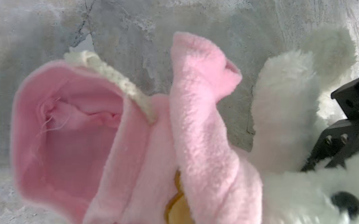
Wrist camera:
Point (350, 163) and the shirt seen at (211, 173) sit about 7.3 cm from each other.
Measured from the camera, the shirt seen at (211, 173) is 8.1 cm away.
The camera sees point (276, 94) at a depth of 15.3 cm.
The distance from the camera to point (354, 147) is 10.7 cm.
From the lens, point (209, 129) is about 8.9 cm away.
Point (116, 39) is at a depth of 21.4 cm.
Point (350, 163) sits 9.7 cm from the camera.
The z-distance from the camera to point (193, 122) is 8.9 cm.
